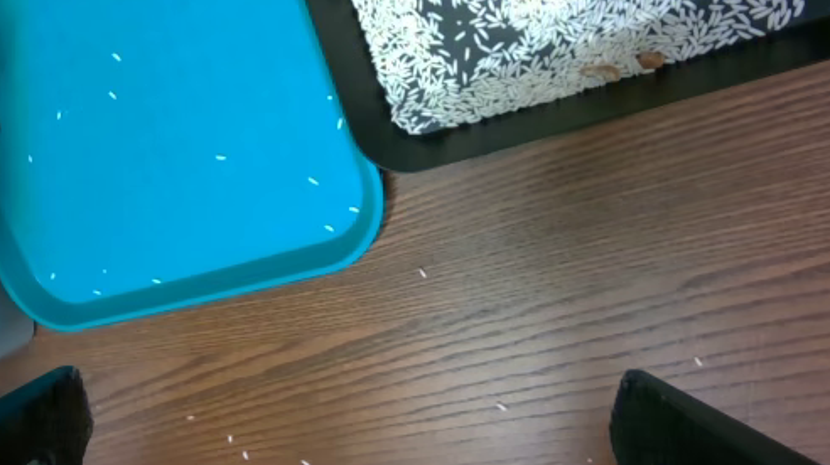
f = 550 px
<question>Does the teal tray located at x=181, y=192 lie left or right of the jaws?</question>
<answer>left</answer>
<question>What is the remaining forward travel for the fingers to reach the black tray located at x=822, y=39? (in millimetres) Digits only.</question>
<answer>152</answer>
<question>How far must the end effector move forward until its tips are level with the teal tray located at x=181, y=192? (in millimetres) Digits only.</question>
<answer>239</answer>
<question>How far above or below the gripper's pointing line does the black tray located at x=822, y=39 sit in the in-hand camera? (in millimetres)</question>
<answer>up 39</answer>
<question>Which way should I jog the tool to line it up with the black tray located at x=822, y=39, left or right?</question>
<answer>right</answer>
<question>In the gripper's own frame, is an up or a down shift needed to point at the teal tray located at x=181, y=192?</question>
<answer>down</answer>
